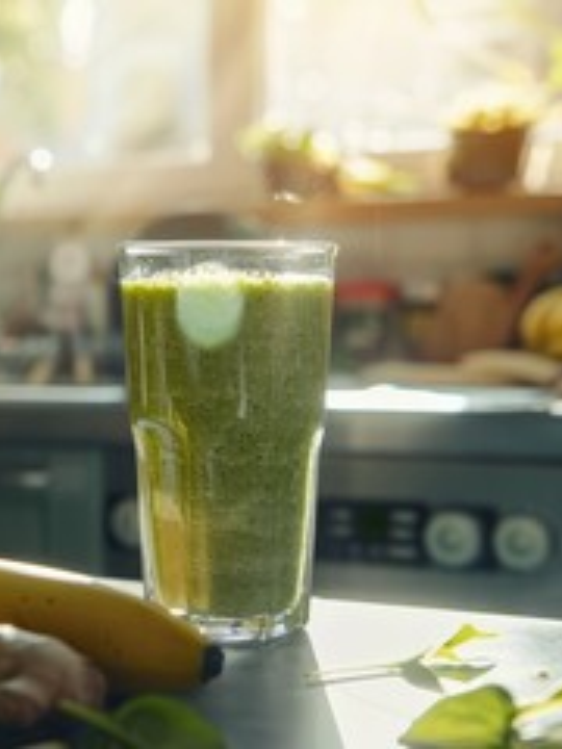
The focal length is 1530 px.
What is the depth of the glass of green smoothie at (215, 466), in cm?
77.6
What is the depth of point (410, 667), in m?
0.651
